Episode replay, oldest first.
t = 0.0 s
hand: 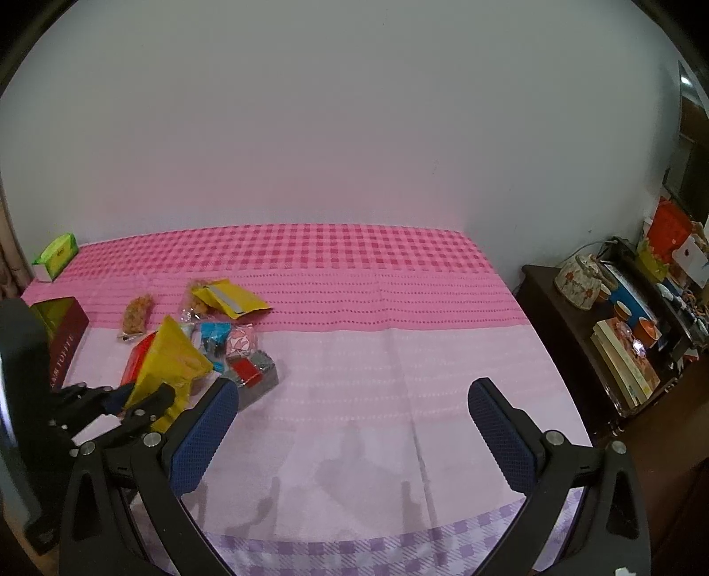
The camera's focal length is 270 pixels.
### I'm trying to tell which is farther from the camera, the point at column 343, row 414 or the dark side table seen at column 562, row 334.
The dark side table seen at column 562, row 334

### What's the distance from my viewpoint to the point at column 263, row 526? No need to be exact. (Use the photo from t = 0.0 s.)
166 mm

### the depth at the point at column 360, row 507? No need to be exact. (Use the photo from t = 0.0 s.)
189 mm

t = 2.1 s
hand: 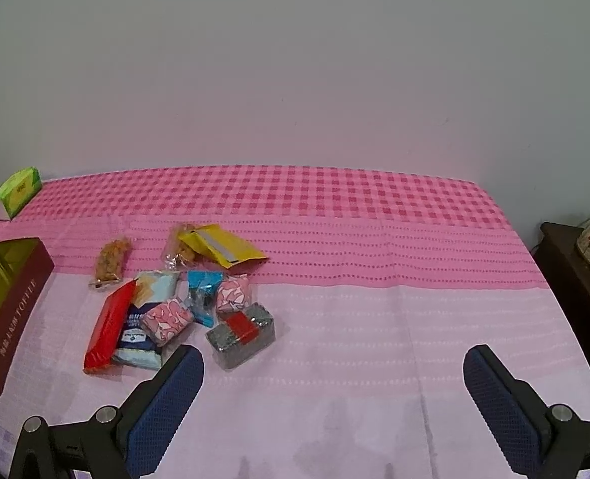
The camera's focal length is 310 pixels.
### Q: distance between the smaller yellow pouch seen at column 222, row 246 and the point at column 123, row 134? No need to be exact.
403 mm

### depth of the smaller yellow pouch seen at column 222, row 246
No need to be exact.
356 mm

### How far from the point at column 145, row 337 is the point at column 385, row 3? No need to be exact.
561 mm

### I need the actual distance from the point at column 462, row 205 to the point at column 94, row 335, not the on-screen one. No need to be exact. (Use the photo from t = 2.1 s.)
575 mm

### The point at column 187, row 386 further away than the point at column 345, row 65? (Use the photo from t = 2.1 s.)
No

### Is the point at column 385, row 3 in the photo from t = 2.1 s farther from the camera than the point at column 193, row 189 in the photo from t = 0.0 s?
No

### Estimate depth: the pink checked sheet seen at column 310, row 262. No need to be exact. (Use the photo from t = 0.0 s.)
448 mm

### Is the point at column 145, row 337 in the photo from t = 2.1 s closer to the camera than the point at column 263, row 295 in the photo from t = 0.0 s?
Yes

